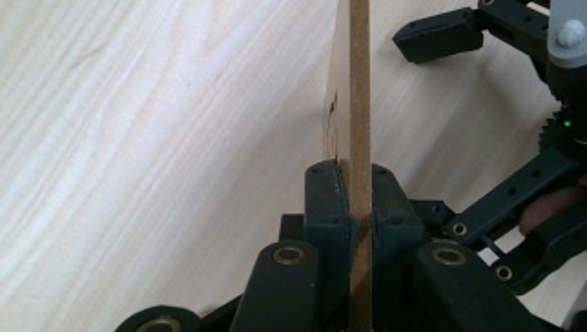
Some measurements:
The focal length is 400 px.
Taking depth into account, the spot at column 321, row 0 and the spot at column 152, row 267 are 17.5 cm apart.
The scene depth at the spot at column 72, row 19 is 23.1 cm.
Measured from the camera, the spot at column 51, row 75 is 22.7 cm away.
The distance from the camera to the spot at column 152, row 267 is 21.2 cm.
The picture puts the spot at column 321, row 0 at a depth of 22.9 cm.
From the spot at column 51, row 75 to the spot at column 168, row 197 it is 9.6 cm.
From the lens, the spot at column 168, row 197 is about 21.6 cm away.
